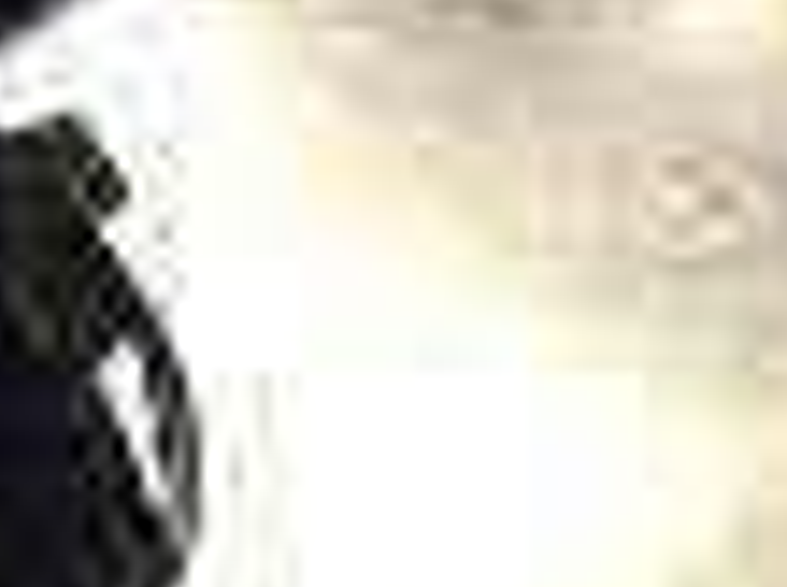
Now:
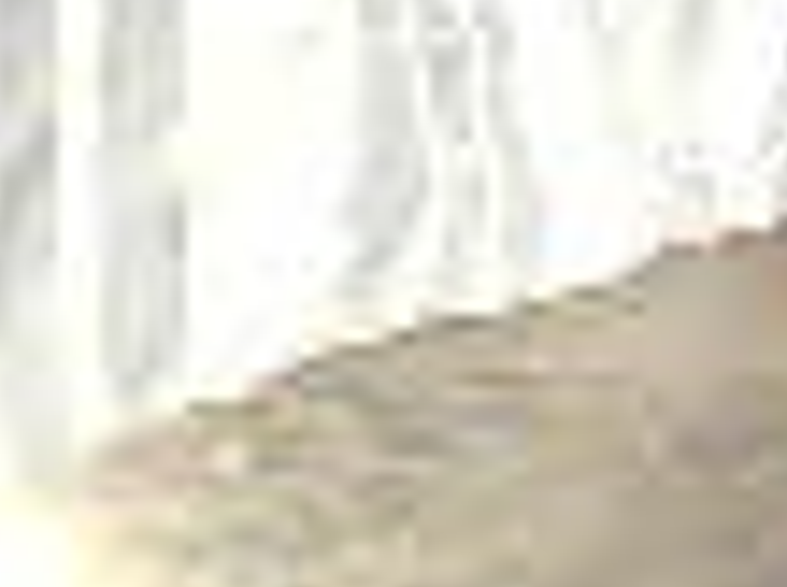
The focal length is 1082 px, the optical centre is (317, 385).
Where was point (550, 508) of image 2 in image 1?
out of view
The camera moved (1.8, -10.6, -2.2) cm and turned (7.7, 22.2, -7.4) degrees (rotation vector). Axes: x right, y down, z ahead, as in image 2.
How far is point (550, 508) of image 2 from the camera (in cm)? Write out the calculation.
Same point in image 1: out of view, so can't triangulate
Estimated depth ~ 22.3 cm
